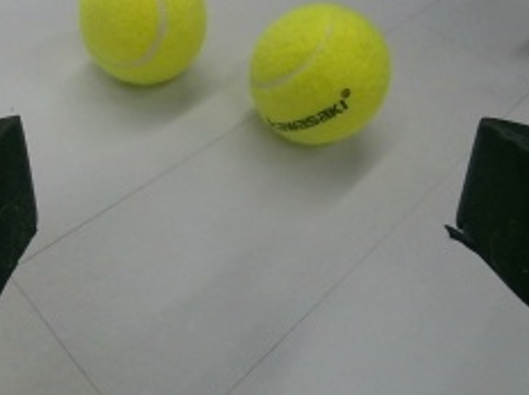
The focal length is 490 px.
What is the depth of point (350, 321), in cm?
19.3
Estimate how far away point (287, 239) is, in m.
0.215
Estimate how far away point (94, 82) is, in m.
0.269
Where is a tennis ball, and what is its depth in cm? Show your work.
Location: (139, 1)
Edges: (80, 17), (205, 17)
Size in pixels = 205 - 80 = 125 px
True size ≈ 6.1 cm
Distance from the camera = focal length × true size / size in pixels = 490 × 6.1 / 125 = 23.9 cm
